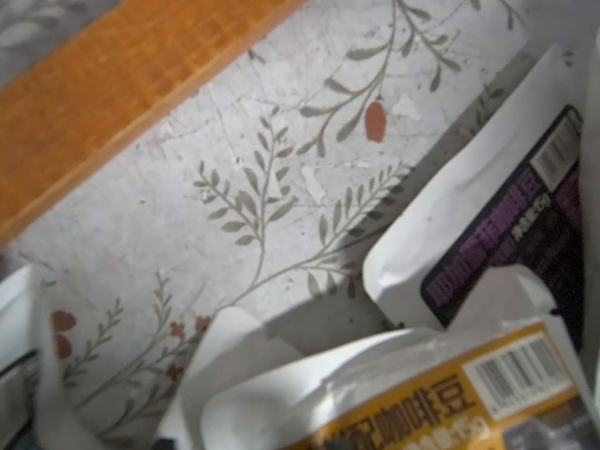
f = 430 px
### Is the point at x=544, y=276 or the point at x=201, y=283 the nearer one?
the point at x=201, y=283

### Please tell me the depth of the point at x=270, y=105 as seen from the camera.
11.4 cm

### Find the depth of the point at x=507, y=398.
9.6 cm

